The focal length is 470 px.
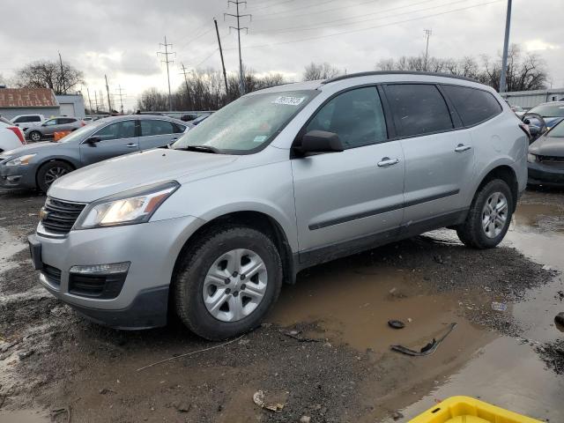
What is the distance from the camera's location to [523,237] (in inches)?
224

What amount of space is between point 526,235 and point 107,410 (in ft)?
17.0

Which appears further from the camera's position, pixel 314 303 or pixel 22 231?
pixel 22 231

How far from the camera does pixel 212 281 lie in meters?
3.03

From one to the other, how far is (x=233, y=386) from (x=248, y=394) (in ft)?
0.40

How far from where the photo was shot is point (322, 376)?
278 centimetres

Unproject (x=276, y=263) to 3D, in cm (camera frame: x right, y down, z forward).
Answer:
(-4, 37, 333)

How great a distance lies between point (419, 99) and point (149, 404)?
345 centimetres

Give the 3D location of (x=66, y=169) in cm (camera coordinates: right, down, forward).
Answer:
(-425, -83, 918)

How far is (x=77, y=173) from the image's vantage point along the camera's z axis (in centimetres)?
358

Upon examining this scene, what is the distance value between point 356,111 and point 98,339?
8.79 feet

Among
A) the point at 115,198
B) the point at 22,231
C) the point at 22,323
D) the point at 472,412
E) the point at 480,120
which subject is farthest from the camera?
the point at 22,231

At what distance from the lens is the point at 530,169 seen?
880 centimetres

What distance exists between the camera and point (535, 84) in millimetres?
73438

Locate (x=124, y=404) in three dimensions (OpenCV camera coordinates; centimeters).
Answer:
(-88, 108, 260)

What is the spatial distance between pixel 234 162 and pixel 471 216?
2.80 m

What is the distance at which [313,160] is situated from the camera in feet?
11.4

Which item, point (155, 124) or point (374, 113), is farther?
point (155, 124)

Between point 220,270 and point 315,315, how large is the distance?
97 centimetres

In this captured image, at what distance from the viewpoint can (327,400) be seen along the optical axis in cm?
257

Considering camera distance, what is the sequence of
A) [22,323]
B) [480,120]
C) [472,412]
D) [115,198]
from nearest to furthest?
1. [472,412]
2. [115,198]
3. [22,323]
4. [480,120]

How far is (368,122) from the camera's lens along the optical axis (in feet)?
12.9

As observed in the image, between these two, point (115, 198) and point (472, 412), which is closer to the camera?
point (472, 412)
